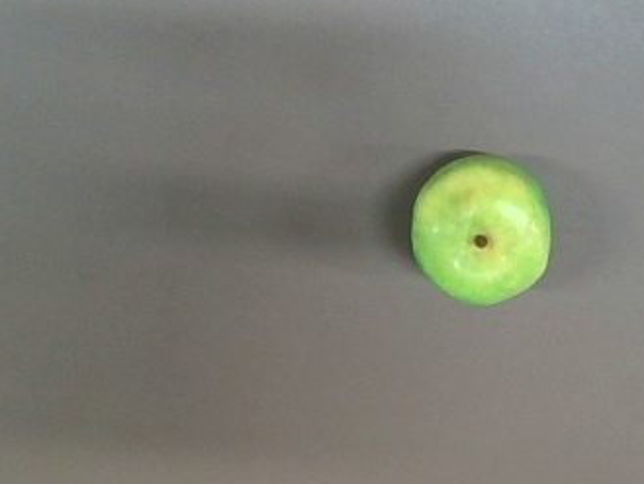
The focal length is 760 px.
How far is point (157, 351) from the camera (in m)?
0.492
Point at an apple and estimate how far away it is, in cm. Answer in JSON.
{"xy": [482, 236], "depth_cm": 40.2}
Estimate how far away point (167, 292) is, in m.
0.479
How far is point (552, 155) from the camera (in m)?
0.449
